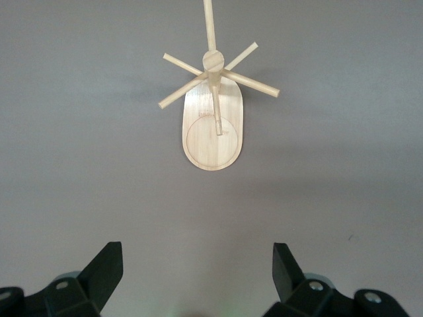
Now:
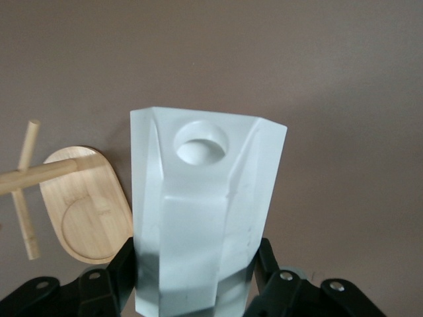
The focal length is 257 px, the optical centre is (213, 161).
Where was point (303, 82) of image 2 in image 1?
[406, 89]
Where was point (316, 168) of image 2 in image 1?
[387, 156]
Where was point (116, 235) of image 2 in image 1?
[225, 152]
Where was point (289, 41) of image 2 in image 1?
[409, 53]
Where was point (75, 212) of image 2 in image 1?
[202, 124]
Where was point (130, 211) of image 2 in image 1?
[242, 138]
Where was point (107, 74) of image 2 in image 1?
[267, 30]
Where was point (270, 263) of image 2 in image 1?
on the gripper
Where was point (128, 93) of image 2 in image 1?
[276, 49]
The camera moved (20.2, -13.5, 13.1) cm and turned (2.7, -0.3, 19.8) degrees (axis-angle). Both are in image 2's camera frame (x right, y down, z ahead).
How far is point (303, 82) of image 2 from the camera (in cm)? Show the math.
Match in image 1: (406, 89)
Lens distortion: small
Corrected for the turn = (406, 89) rotated by (-2.7, 0.3, -19.8) degrees = (371, 41)
Shift in x = 371 - 303 = 68 px
Pixels from centre = 371 - 213 = 158 px
Depth = (focal length * move right - pixels from centre * move ahead) / shift = (257 * 20.2 - 158 * 13.1) / 68 = (5191.4 - 2069.8) / 68 = 3121.6 / 68 = 45.9 cm
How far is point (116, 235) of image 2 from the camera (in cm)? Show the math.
Match in image 1: (225, 152)
Lens distortion: small
Corrected for the turn = (225, 152) rotated by (-2.7, 0.3, -19.8) degrees = (225, 160)
Shift in x = 225 - 116 = 109 px
Pixels from centre = 225 - 213 = 12 px
Depth = (focal length * move right - pixels from centre * move ahead) / shift = (257 * 20.2 - 12 * 13.1) / 109 = (5191.4 - 157.2) / 109 = 5034.2 / 109 = 46.2 cm
